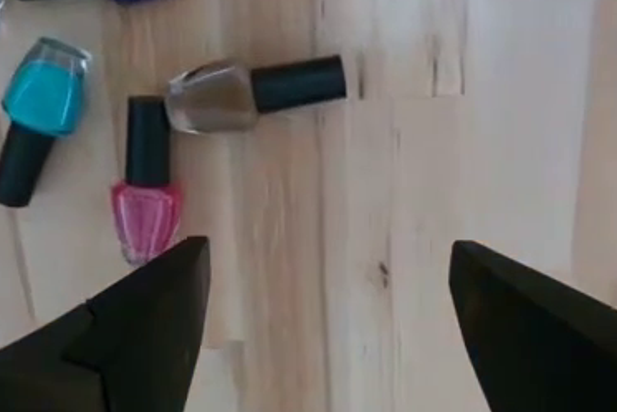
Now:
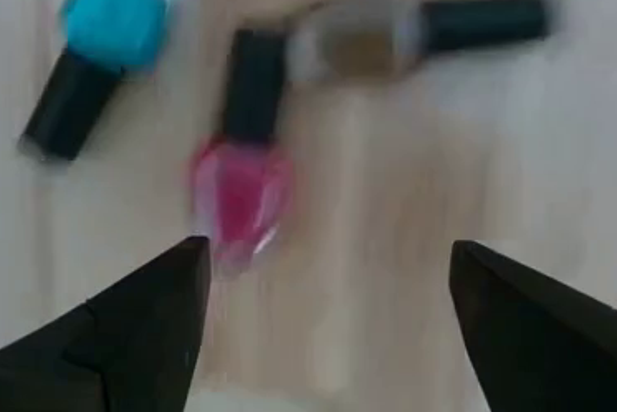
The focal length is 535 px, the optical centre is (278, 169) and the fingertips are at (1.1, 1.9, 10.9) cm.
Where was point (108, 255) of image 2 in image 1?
[63, 265]
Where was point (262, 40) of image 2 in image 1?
[147, 106]
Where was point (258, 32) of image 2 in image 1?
[144, 100]
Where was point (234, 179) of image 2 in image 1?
[141, 209]
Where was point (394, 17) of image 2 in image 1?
[237, 86]
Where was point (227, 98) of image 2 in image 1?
[128, 148]
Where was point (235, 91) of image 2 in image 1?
[134, 146]
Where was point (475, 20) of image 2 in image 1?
[292, 85]
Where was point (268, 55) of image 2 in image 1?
[154, 117]
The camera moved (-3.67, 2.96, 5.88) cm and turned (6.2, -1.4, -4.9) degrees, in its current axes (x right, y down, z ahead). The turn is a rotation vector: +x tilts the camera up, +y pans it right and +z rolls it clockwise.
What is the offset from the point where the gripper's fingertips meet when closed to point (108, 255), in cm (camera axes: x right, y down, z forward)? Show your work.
In image 1: (63, 265)
Lens distortion: small
Without the rotation = (63, 265) rotated by (-6.2, 1.4, 4.9) degrees = (63, 306)
Disparity in y = 306 - 255 = 51 px
Pixels from centre = 306 - 169 = 137 px
Depth = (focal length * move down - pixels from centre * move ahead) / disparity = (535 * 2.96 - 137 * 5.88) / 51 = (1583.6 - 805.56) / 51 = 778.04 / 51 = 15.3 cm
Right of the camera = (x - centre x) * depth / focal length = (108 - 278) * 15.3 / 535 = -4.9 cm
Down from the camera = (y - centre y) * depth / focal length = (255 - 169) * 15.3 / 535 = 2.5 cm
Offset = (right, down, depth) - fingertips = (-4.9, 2.5, 15.3) - (1.1, 1.9, 10.9) = (-6.0, 0.6, 4.4) cm
Would the fingertips close on that exact spot? no
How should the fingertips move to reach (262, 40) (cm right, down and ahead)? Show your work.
In image 1: (147, 106)
Lens distortion: small
Without the rotation = (147, 106) rotated by (-6.2, 1.4, 4.9) degrees = (165, 154)
Disparity in y = 154 - 40 = 114 px
Pixels from centre = 154 - 169 = -15 px
Depth = (focal length * move down - pixels from centre * move ahead) / disparity = (535 * 2.96 - (-15) * 5.88) / 114 = (1583.6 - (-88.2)) / 114 = 1671.8 / 114 = 14.7 cm
Right of the camera = (x - centre x) * depth / focal length = (262 - 278) * 14.7 / 535 = -0.4 cm
Down from the camera = (y - centre y) * depth / focal length = (40 - 169) * 14.7 / 535 = -3.5 cm
Offset = (right, down, depth) - fingertips = (-0.4, -3.5, 14.7) - (1.1, 1.9, 10.9) = (-1.5, -5.4, 3.8) cm
Would the fingertips close on that exact spot? no
